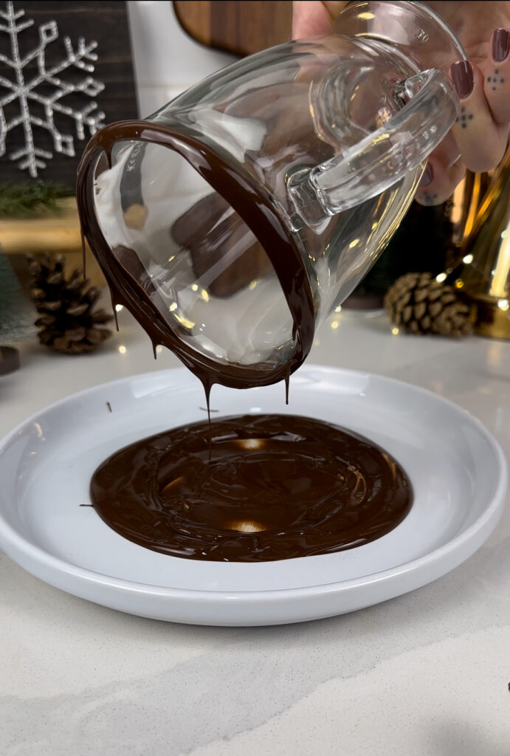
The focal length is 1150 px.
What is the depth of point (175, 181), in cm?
46.4
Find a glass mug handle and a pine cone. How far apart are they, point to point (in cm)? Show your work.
Glass mug handle: at (379, 152), depth ≈ 38.2 cm
Pine cone: at (66, 308), depth ≈ 67.5 cm
Gap in the image plane ≈ 15.5 cm
Depth gap = 67.5 - 38.2 = 29.3 cm
Total distance = √(gap in the image plane² + depth gap²) = √(15.5² + 29.3²) = 33.1 cm
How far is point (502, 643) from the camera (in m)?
0.400
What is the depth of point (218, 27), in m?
0.788
